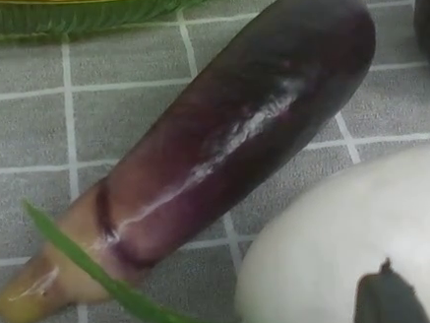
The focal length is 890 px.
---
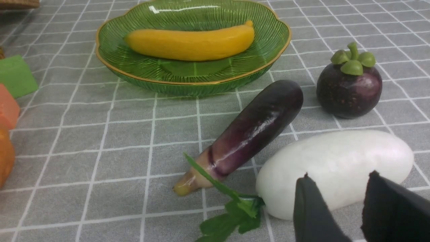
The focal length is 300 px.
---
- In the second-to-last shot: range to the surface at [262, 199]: 30 centimetres
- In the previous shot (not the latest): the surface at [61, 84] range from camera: 33 centimetres
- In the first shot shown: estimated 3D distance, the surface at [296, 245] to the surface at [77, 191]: 10 centimetres
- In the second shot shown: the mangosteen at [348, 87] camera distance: 30 centimetres
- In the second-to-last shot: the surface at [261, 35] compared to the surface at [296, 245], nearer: the surface at [296, 245]
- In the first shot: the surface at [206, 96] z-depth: 28 centimetres
